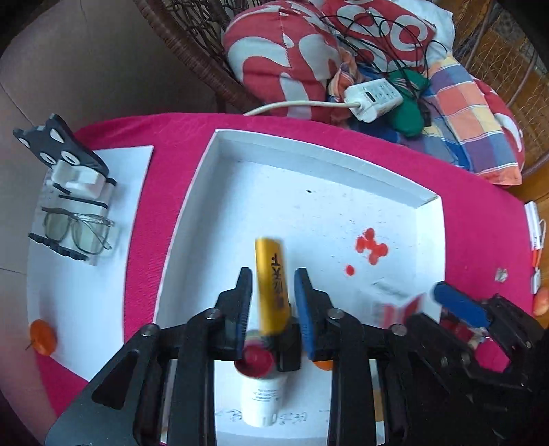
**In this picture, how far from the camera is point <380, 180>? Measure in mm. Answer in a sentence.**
Its depth is about 194mm.

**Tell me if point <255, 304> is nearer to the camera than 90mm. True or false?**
false

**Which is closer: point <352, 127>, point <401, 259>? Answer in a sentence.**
Point <401, 259> is nearer.

